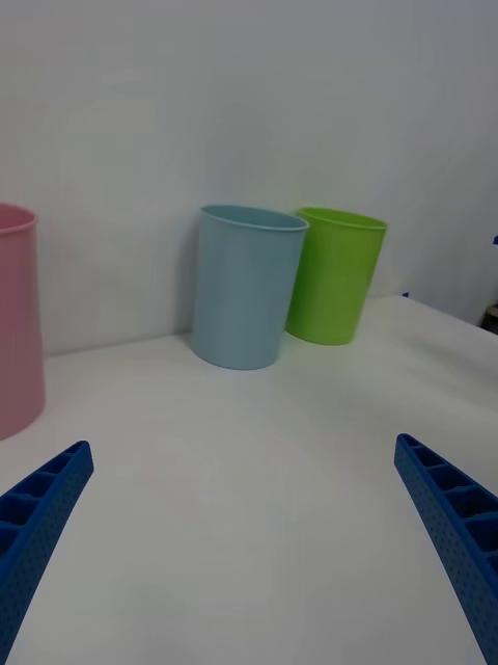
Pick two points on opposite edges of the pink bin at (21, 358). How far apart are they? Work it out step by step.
True size ≈ 23.0 cm
Edge pixels: (22, 209), (22, 428)
Size in pixels = 428 - 209 = 219 px
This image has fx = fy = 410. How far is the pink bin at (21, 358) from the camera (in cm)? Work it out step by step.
Depth = focal length × true size / size in pixels = 410 × 23.0 / 219 = 43.1 cm
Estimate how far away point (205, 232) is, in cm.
54.5
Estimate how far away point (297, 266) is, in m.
0.599
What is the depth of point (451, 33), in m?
0.758
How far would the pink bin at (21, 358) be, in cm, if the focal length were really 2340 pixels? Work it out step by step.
Depth = focal length × true size / size in pixels = 2340 × 23.0 / 219 = 245.8 cm
